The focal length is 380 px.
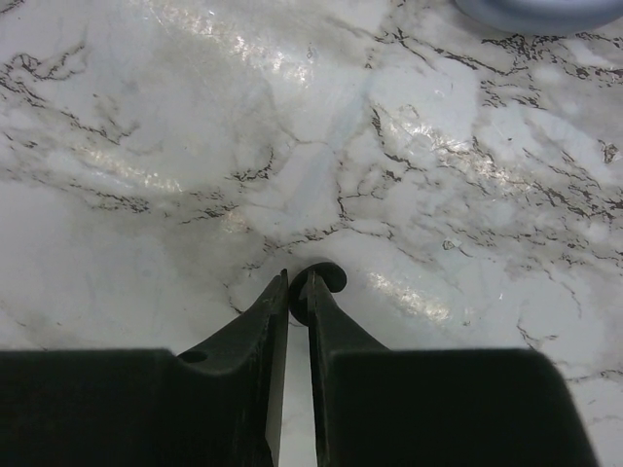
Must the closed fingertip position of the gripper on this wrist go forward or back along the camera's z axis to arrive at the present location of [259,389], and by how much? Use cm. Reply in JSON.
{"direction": "back", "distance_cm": 7.8}

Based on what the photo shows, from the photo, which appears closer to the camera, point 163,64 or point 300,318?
point 163,64

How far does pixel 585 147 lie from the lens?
145 millimetres

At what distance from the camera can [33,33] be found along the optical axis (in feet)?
0.442

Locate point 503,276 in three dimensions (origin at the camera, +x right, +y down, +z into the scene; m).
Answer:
(0.080, 0.017, 0.160)

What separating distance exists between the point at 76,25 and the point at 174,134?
0.049 metres

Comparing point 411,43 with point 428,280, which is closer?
point 411,43

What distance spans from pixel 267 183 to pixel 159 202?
0.044 m

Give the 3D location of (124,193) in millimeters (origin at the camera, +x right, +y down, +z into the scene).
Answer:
(-75, -17, 151)

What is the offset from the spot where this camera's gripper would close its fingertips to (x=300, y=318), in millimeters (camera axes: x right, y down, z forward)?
(0, 16, 14)

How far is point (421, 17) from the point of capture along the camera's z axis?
0.133 meters

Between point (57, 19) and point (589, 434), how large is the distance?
28.7 centimetres

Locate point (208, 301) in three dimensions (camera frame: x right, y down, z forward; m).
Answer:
(-0.045, 0.028, 0.164)

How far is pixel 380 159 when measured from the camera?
0.147 metres

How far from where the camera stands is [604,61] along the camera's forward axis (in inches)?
5.40

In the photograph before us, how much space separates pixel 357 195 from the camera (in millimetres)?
151

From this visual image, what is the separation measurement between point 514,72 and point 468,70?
0.017m

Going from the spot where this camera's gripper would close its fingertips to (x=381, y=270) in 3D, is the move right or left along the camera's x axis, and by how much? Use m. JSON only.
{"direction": "right", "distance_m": 0.034}

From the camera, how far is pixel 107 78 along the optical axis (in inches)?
5.46

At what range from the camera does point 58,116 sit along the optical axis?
14.2 cm

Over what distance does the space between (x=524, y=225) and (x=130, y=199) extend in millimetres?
159

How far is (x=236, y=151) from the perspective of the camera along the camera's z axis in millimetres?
146

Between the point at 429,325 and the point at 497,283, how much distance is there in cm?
3.4

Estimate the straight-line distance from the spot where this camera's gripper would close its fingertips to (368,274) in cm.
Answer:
3.1

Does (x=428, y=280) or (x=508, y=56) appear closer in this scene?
(x=508, y=56)
